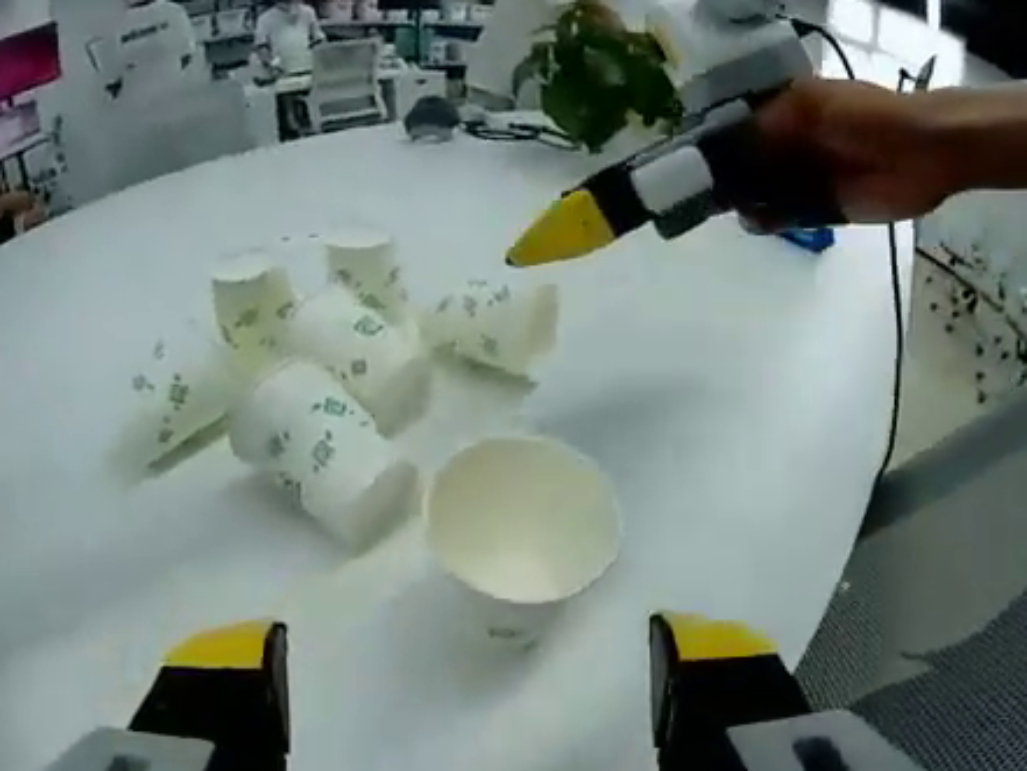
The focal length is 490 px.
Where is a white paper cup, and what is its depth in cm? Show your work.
Pixel: (492, 324)
Endpoints: (487, 364), (492, 283)
Size in the image = √((492 - 487)² + (364 - 283)²) = 81 px
Real size ≈ 5.5 cm
Distance from the camera = focal length × real size / size in the image = 490 × 5.5 / 81 = 33.3 cm
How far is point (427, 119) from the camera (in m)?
0.91
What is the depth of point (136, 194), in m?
0.75
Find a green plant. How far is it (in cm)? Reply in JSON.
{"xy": [601, 71], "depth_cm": 61.3}
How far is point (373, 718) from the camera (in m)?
0.18
